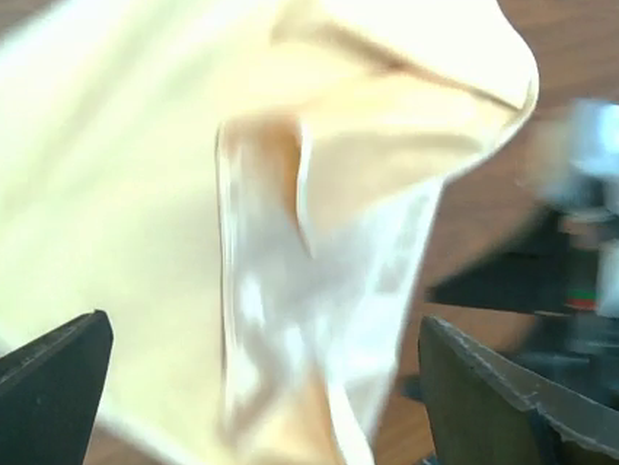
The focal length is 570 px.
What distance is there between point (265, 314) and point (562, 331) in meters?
0.20

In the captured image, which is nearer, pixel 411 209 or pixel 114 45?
pixel 114 45

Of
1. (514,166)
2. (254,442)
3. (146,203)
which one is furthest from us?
(514,166)

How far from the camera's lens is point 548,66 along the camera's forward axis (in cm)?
52.9

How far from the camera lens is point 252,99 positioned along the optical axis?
357mm

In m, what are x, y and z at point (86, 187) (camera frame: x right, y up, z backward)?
(-0.122, 0.025, -0.306)

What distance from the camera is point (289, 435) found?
1.291 feet

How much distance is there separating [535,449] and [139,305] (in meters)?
0.28

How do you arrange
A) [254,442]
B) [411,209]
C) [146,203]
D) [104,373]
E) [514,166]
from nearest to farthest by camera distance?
[104,373], [146,203], [254,442], [411,209], [514,166]

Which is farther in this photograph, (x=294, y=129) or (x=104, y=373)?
(x=294, y=129)

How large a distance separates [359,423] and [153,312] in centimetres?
19.4

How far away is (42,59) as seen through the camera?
287 millimetres

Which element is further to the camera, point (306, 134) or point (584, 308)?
point (306, 134)

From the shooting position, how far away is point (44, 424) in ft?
0.35

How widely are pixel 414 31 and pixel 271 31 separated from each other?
117 mm

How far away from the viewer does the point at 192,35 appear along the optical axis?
1.077 feet

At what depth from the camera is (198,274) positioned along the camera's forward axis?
349 millimetres

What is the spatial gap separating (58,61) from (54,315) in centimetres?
13.5

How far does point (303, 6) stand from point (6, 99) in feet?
0.62

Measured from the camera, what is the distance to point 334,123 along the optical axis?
0.37m

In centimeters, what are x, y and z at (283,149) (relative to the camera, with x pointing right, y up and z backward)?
(-1.7, 5.3, -36.4)

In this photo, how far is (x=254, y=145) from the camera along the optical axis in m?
0.36

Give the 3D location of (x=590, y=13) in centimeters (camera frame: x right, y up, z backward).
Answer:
(27.5, 21.4, -55.9)
